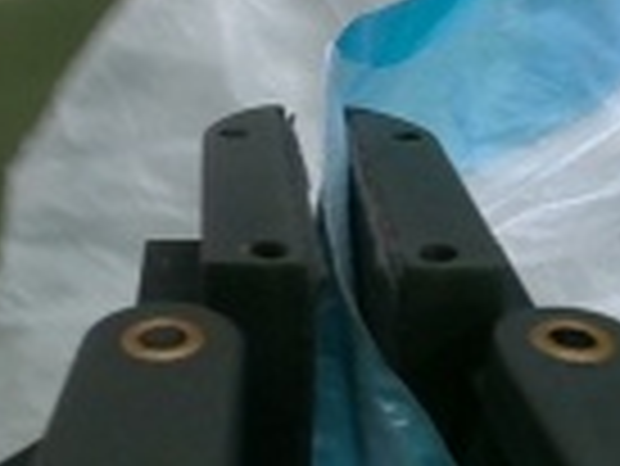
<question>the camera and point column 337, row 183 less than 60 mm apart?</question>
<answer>nope</answer>
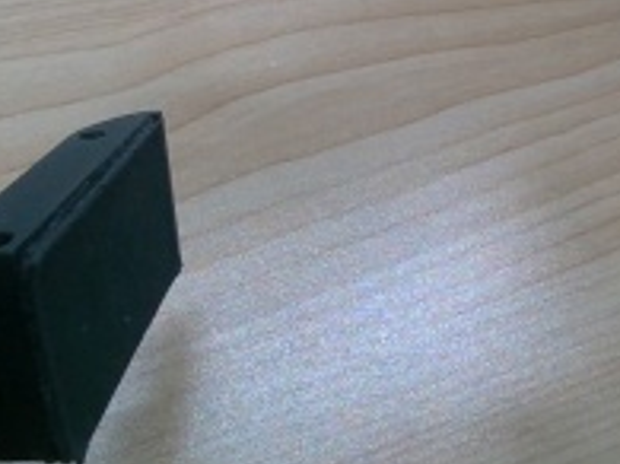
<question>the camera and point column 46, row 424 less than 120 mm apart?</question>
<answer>yep</answer>
